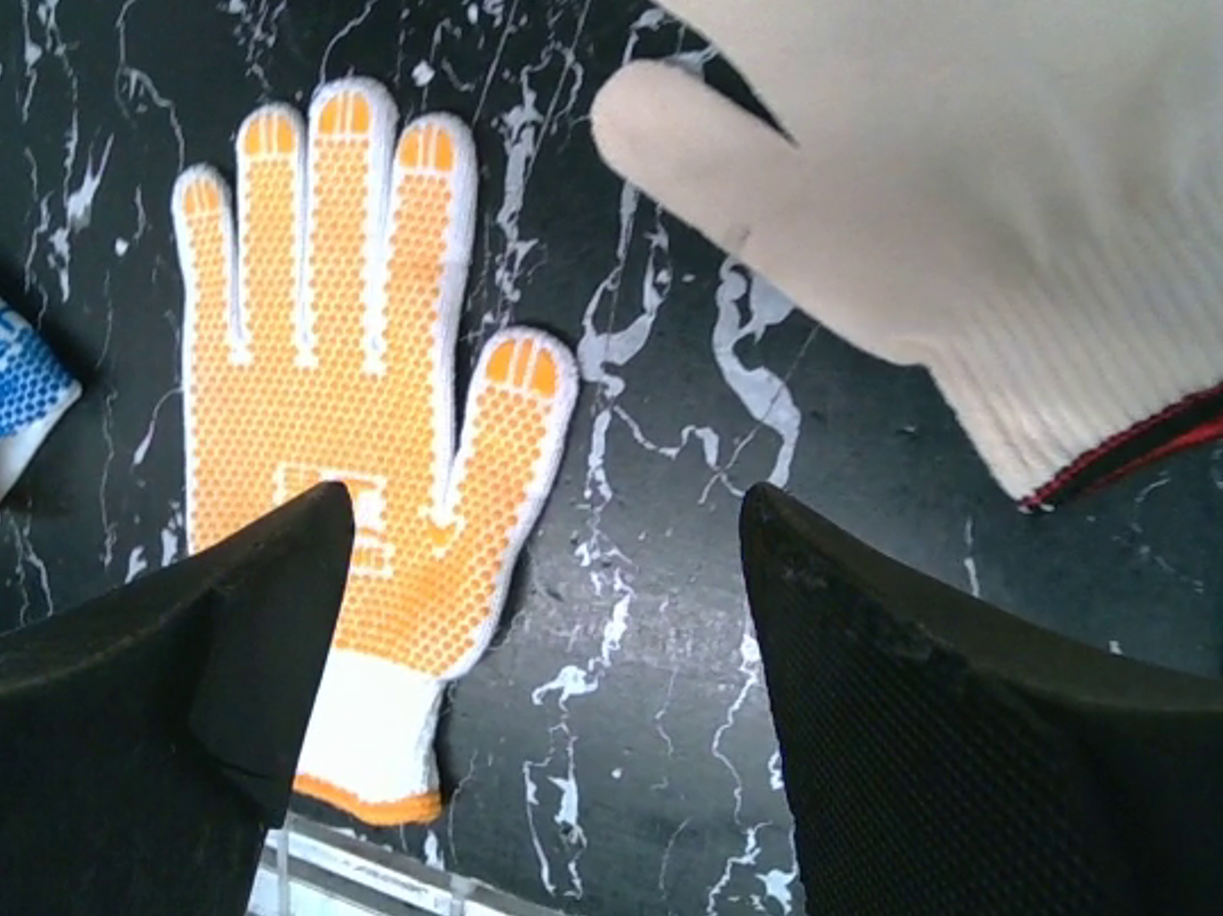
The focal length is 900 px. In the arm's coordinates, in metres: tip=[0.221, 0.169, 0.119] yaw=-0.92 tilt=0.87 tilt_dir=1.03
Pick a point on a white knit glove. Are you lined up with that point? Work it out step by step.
White knit glove: pixel (980, 23)
Spot straight below the gripper: (705, 431)
Offset right in the picture ~ 0.066 m
Offset up in the picture ~ 0.100 m
Picture right, in the arm's axes = (cos(yaw), sin(yaw)) = (cos(-0.92), sin(-0.92)) = (0.606, -0.796)
Picture up, in the arm's axes = (-sin(yaw), cos(yaw)) = (0.796, 0.606)
Move = offset right * picture right + offset up * picture up = 0.066 * (0.606, -0.796) + 0.100 * (0.796, 0.606) = (0.120, 0.008) m
Goal = tip + move = (0.221, 0.169) + (0.120, 0.008) = (0.341, 0.177) m
Length of the move = sqrt(0.120**2 + 0.008**2) = 0.120 m
Lined up (within 0.02 m)? 0.120 >= 0.02, so no
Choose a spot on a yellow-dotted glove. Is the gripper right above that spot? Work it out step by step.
Yellow-dotted glove: pixel (323, 312)
Spot straight below the gripper: (705, 431)
Offset right in the picture ~ -0.121 m
Offset up in the picture ~ 0.033 m
Picture right, in the arm's axes = (cos(yaw), sin(yaw)) = (cos(-0.92), sin(-0.92)) = (0.606, -0.796)
Picture up, in the arm's axes = (-sin(yaw), cos(yaw)) = (0.796, 0.606)
Move = offset right * picture right + offset up * picture up = -0.121 * (0.606, -0.796) + 0.033 * (0.796, 0.606) = (-0.047, 0.116) m
Goal = tip + move = (0.221, 0.169) + (-0.047, 0.116) = (0.174, 0.285) m
Length of the move = sqrt((-0.047)**2 + 0.116**2) = 0.125 m
Lined up (within 0.02 m)? 0.125 >= 0.02, so no
